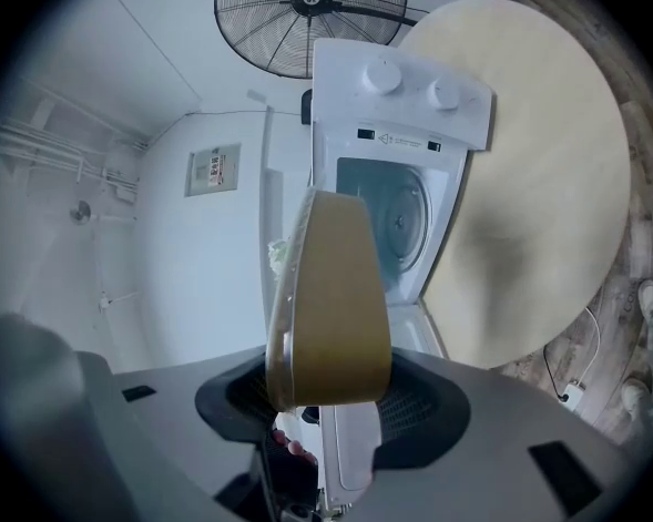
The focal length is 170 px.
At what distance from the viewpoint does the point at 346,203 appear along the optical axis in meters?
0.121

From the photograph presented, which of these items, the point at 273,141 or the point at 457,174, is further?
the point at 273,141

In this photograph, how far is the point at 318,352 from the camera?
0.066 metres

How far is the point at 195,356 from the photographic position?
129.0 centimetres

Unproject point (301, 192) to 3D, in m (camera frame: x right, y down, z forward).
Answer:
(-0.221, -0.594, 1.376)

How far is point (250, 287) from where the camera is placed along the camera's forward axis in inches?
50.41

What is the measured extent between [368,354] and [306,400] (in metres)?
0.036

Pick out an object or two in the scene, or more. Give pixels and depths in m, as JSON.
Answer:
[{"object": "container", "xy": [329, 309], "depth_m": 0.079}]

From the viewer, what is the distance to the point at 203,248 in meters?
1.240

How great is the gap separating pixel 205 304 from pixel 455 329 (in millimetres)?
1676

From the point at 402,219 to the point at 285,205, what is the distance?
1200 millimetres

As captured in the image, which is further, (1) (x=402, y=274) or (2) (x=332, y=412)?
(1) (x=402, y=274)

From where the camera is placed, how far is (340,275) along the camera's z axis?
0.092 metres

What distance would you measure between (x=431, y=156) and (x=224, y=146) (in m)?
1.707

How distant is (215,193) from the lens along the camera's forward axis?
121.8 centimetres

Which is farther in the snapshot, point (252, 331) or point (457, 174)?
point (252, 331)

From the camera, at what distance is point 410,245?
0.355m

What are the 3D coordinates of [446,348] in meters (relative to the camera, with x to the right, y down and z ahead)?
(0.241, 0.176, 0.269)
